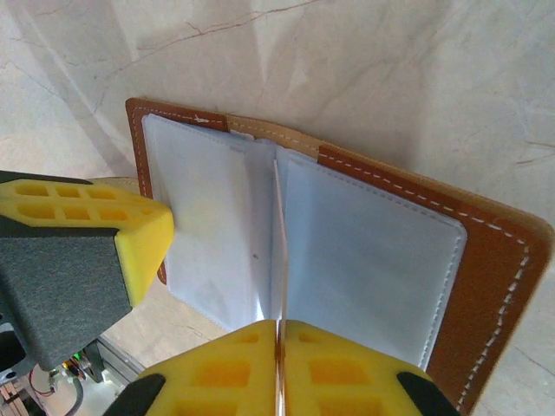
<question>What's the along-axis gap between the gripper tips and the thin credit card at (277,234)? No need to be exact.</question>
<answer>The approach depth from the fingertips to the thin credit card at (277,234) is about 3 cm.</answer>
<question>in gripper-cam coordinates, is the thin credit card at (277,234) an up move or a down move?</question>
<answer>In the camera picture, the vertical way to aim at the thin credit card at (277,234) is up.</answer>
